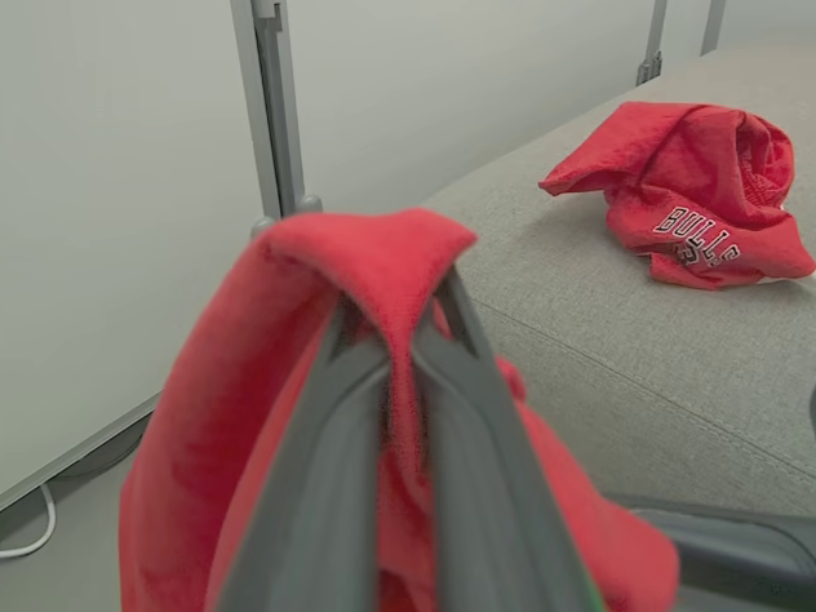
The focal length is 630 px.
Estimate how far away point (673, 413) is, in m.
0.399
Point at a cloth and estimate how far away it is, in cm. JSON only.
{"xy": [691, 167], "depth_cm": 47.3}
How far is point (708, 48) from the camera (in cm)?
146.6
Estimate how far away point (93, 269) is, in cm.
65.6
